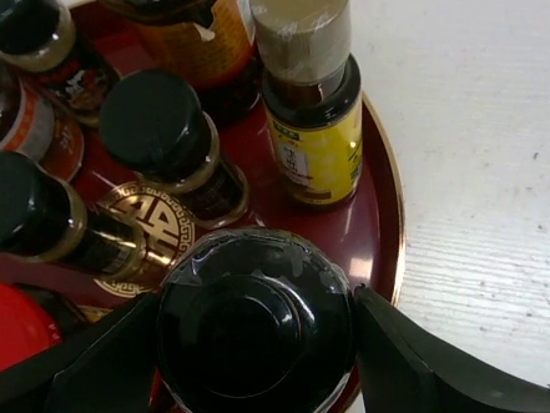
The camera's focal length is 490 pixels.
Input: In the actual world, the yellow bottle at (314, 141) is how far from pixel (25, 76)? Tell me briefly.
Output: About 6.4in, straight-line.
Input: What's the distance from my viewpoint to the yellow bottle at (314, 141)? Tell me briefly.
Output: About 7.3in.
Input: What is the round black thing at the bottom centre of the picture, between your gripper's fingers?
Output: A shiny black lid or cap
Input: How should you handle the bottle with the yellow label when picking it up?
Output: Grip it firmly and keep it upright.
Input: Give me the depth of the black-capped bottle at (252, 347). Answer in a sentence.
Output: That's 4.5in.
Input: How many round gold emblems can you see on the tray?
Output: There is one round gold emblem visible on the tray.
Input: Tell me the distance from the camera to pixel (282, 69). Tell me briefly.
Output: Estimated at 5.9in.
